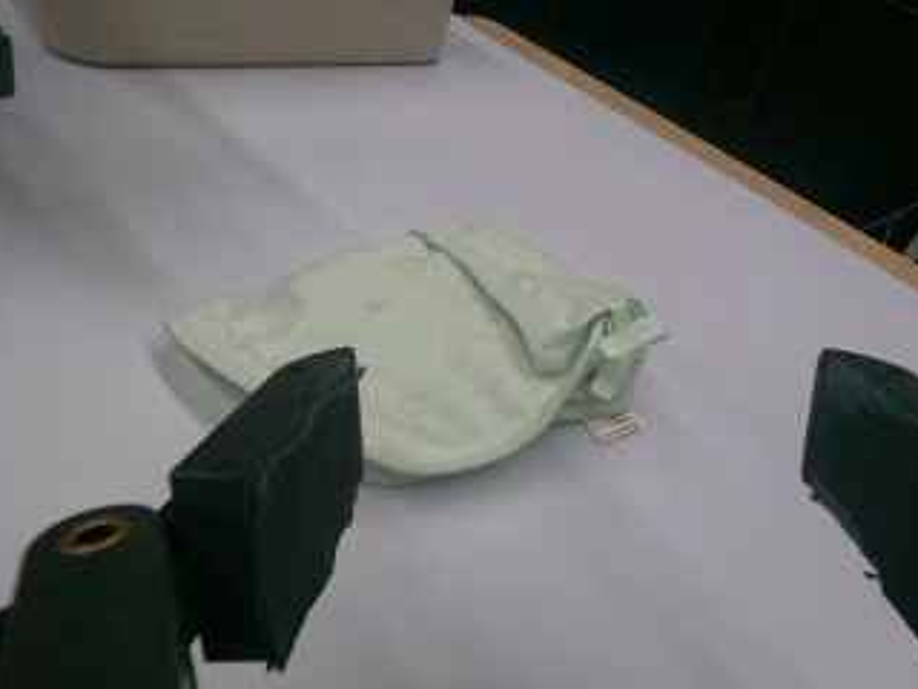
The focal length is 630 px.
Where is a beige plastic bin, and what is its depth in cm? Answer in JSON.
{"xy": [101, 33], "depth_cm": 31.6}
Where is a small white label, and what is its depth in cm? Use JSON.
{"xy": [612, 426], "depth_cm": 22.2}
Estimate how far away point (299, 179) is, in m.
0.293
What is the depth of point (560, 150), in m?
0.399
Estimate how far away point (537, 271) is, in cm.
24.2
